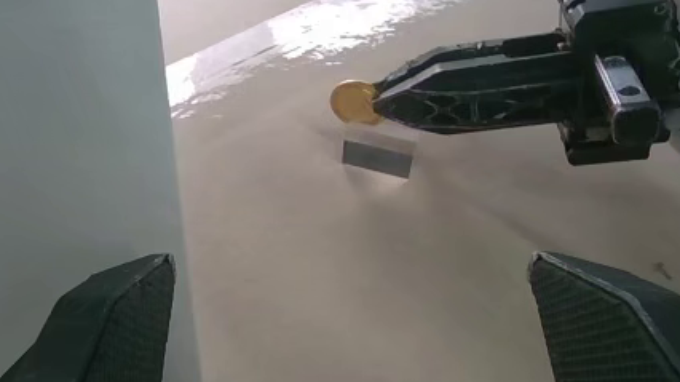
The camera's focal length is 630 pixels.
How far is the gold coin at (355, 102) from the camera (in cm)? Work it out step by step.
Real size ≈ 1.7 cm
Edge pixels: (355, 80), (355, 123)
Apparent size = 123 - 80 = 43 px
Distance = focal length × real size / apparent size = 630 × 1.7 / 43 = 24.9 cm
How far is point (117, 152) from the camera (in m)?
0.092
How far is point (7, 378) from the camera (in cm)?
6.4
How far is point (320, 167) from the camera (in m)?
0.239
